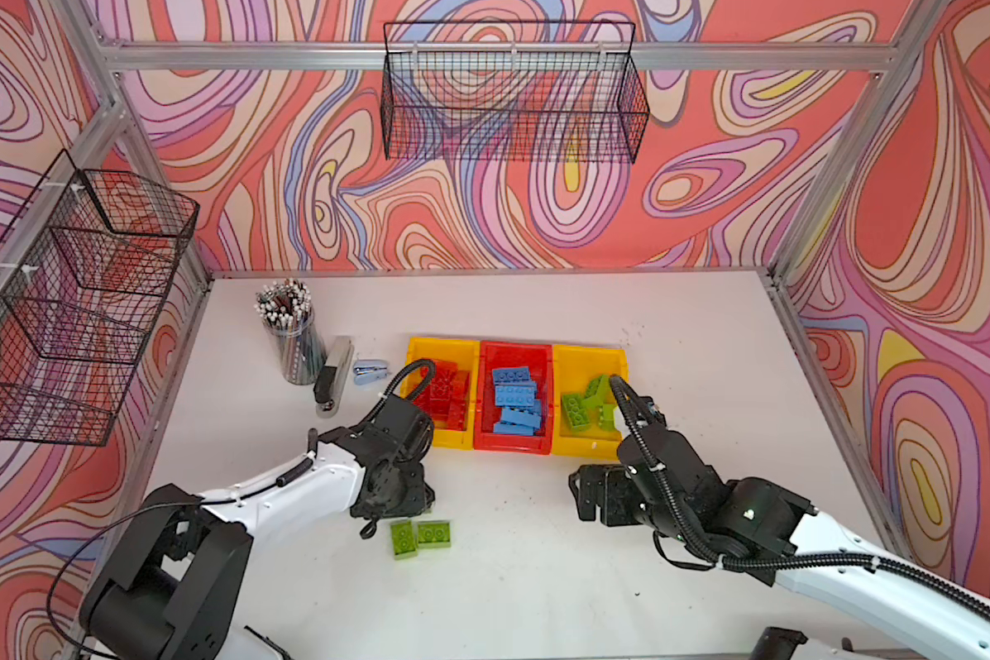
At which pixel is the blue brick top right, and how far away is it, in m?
(509, 383), 1.046 m
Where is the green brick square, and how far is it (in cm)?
(428, 533), 87.6 cm
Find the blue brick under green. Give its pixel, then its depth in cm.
(523, 399), 99.8 cm
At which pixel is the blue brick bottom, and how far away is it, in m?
(518, 419), 0.977 m
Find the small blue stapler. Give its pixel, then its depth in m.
(363, 374), 1.048 m
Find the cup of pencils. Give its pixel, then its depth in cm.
(286, 306), 95.1 cm
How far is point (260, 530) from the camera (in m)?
0.495
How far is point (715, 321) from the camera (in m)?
1.183
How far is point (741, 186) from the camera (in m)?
1.147
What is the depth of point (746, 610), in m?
0.835
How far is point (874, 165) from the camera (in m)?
1.018
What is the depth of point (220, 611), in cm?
45.8
